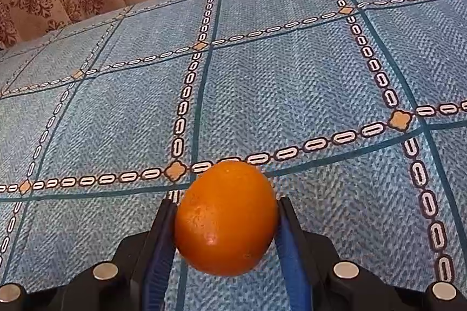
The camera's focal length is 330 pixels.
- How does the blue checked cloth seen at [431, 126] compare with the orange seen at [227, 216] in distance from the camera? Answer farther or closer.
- Farther
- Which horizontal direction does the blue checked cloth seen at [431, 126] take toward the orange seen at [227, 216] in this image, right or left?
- Left
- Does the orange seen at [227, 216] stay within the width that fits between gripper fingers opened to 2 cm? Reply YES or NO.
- NO
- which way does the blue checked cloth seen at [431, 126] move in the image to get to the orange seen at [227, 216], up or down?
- Down
